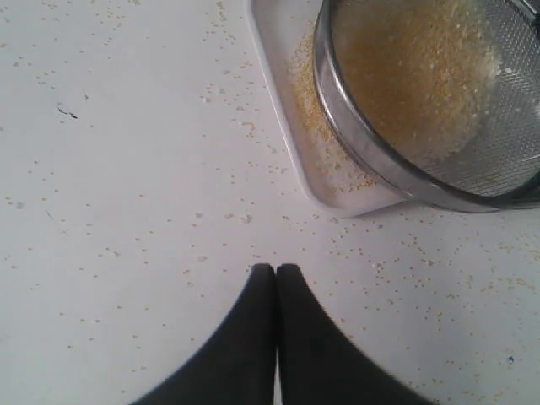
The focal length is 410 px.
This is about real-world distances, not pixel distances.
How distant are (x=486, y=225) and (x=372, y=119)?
0.403 feet

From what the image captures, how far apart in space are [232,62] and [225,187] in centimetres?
9.6

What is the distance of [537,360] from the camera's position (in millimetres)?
311

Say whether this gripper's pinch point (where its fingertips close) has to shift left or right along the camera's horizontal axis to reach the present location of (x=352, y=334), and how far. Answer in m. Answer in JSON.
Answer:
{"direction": "right", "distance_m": 0.056}

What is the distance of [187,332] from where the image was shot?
10.77 inches

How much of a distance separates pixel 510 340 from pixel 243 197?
22.4 cm

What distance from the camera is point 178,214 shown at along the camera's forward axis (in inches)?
11.30

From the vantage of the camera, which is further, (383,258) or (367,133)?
(383,258)

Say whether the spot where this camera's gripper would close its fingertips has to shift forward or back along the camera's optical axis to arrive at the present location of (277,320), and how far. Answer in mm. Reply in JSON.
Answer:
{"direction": "back", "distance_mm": 30}

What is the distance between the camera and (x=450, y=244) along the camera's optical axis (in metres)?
0.32

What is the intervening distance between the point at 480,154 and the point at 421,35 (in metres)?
0.10

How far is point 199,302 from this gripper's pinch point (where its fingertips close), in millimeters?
173

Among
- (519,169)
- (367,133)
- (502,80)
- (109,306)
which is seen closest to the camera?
(367,133)

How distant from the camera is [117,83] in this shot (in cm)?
29.7

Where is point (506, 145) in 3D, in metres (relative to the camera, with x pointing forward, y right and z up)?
(0.311, 0.176, 0.028)

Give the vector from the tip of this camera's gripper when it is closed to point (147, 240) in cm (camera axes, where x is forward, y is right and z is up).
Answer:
(16.1, -8.4, -0.6)

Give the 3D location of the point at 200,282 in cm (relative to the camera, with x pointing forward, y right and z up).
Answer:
(28.1, -4.6, -6.6)

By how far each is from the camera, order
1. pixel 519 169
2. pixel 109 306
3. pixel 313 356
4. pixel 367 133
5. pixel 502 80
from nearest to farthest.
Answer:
pixel 313 356 → pixel 367 133 → pixel 109 306 → pixel 519 169 → pixel 502 80

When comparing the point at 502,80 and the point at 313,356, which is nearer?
the point at 313,356

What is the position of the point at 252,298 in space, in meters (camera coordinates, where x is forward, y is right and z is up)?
(0.094, -0.004, -0.026)

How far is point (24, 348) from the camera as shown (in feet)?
0.84

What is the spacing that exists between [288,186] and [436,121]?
12.4 centimetres

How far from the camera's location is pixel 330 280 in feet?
0.97

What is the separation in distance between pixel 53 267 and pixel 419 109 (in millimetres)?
279

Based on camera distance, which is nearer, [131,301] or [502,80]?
[131,301]

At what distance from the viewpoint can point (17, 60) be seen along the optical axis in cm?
28.9

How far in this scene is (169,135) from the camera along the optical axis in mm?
296
